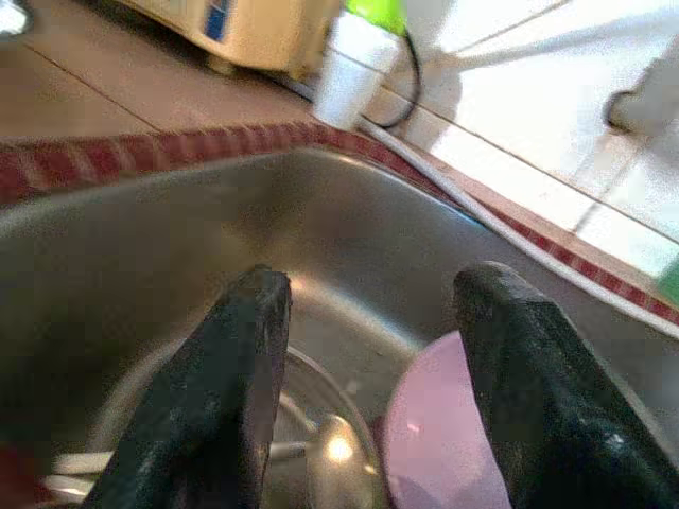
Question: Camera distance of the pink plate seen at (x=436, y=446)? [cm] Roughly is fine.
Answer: The pink plate seen at (x=436, y=446) lies at roughly 25 cm from the camera.

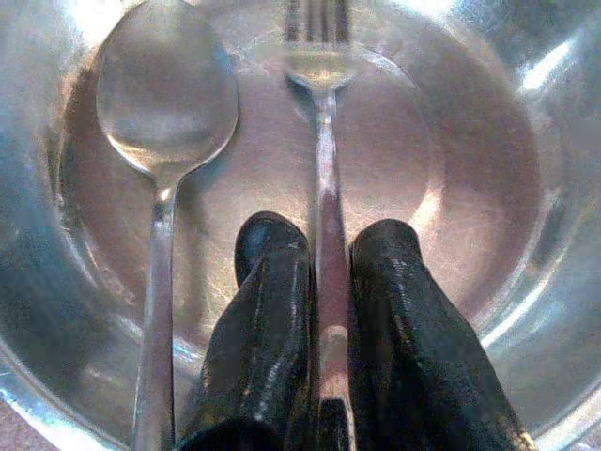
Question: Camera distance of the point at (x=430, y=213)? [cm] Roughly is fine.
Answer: The point at (x=430, y=213) lies at roughly 13 cm from the camera.

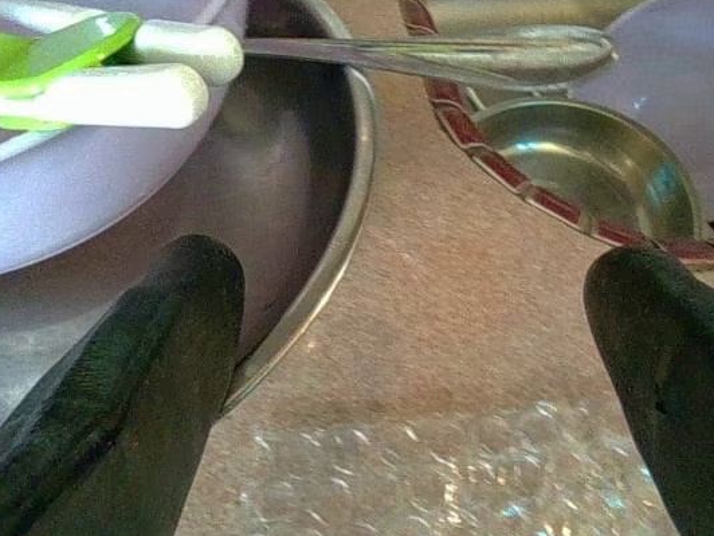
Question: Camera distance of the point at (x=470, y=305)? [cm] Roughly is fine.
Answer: The point at (x=470, y=305) lies at roughly 15 cm from the camera.

